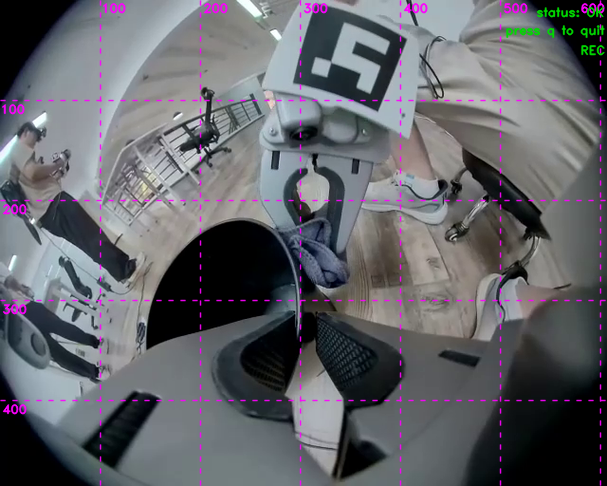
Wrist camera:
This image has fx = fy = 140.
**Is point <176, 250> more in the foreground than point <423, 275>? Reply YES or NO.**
NO.

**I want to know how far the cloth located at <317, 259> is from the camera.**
Roughly 13.2 cm.

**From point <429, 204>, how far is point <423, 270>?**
Roughly 17.3 cm.

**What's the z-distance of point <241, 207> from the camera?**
Roughly 68.9 cm.

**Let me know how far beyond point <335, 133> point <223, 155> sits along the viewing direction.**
Roughly 171.3 cm.

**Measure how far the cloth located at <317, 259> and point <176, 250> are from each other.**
Roughly 98.3 cm.

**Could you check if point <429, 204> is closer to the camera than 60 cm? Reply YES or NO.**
YES.

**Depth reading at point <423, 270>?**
Roughly 28.4 cm.

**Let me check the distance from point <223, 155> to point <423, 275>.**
Roughly 256.5 cm.

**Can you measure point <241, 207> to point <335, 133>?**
Roughly 70.4 cm.

